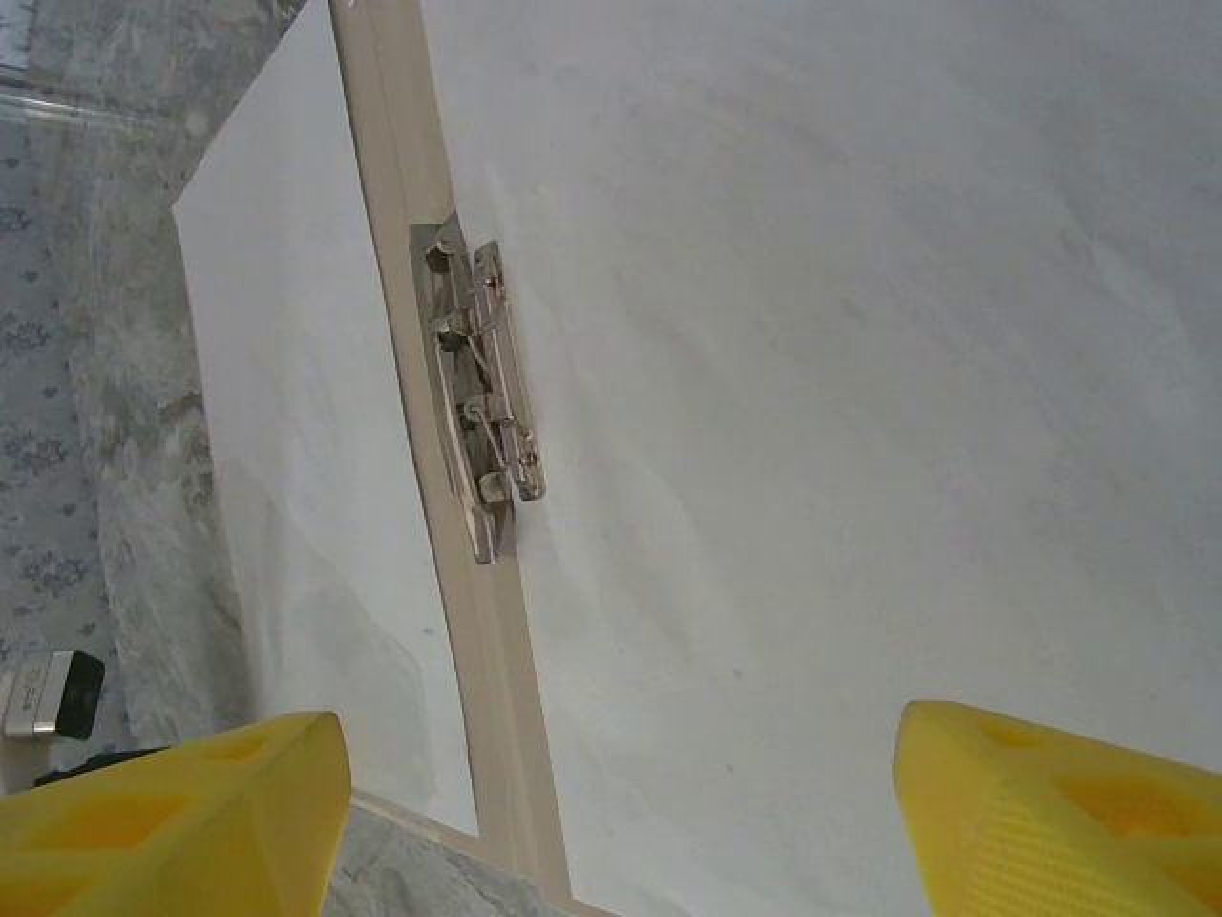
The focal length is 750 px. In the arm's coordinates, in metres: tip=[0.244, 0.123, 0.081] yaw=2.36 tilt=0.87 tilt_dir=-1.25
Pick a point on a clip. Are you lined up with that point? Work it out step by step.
Clip: pixel (478, 392)
Spot straight below the gripper: (878, 622)
Gap right in the image ≈ -0.122 m
Gap up in the image ≈ 0.044 m
Image right, in the arm's axes = (cos(yaw), sin(yaw)) = (cos(2.36), sin(2.36)) = (-0.710, 0.704)
Image up, in the arm's axes = (-sin(yaw), cos(yaw)) = (-0.704, -0.710)
Move = gap right · image right + gap up · image up = -0.122 · (-0.710, 0.704) + 0.044 · (-0.704, -0.710) = (0.056, -0.117) m
New position = tip + move = (0.244, 0.123) + (0.056, -0.117) = (0.300, 0.006) m
Length of the move = √(0.056² + (-0.117)²) = 0.130 m
Lined up (within 0.02 m)? 0.130 ≥ 0.02, so no
